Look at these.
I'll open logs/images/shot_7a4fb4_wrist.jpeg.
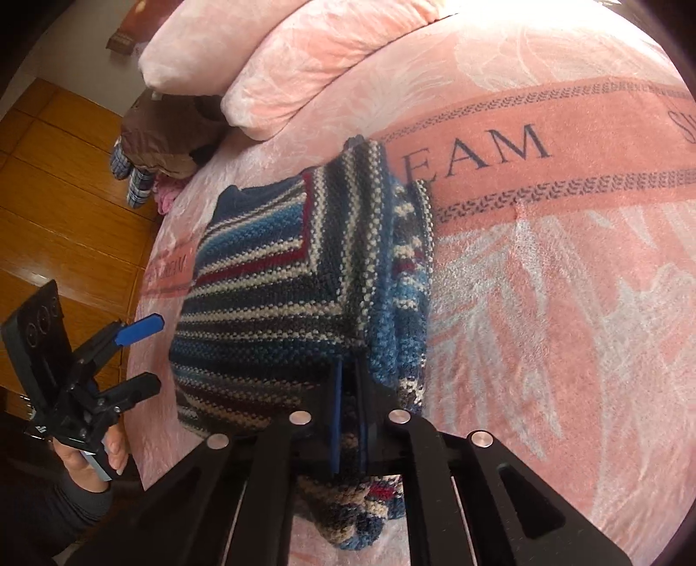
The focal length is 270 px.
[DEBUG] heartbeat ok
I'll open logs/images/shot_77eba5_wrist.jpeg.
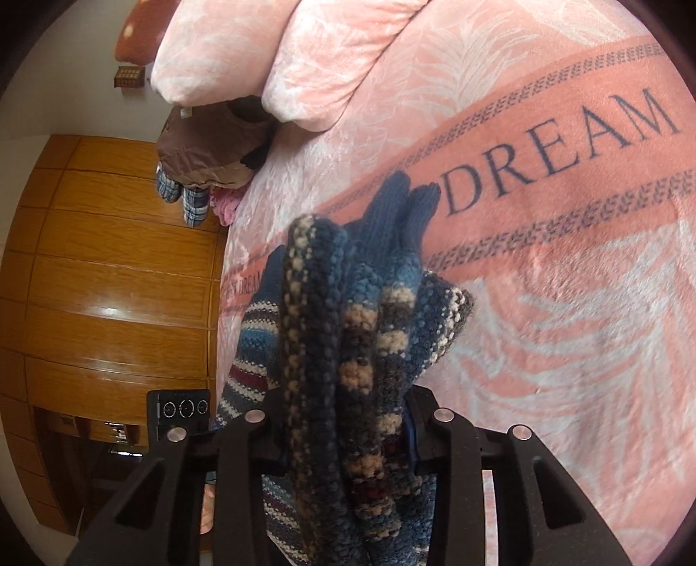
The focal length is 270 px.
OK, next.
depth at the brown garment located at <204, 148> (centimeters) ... 59.7
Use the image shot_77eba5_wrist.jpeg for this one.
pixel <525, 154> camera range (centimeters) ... 12.3
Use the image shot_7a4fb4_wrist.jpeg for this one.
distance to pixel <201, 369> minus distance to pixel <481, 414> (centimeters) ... 6.4
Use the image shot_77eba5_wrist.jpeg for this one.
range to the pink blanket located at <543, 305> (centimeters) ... 11.2
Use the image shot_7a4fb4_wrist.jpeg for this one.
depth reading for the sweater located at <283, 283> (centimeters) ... 15.9
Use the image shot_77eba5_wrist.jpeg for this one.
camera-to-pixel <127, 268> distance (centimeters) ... 143.4
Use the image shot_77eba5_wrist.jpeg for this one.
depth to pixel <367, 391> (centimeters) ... 7.8
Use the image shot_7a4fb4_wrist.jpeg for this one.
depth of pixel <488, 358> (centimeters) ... 12.5
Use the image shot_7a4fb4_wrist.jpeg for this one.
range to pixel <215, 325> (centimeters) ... 18.4
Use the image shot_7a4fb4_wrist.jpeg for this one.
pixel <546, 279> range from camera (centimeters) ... 11.7
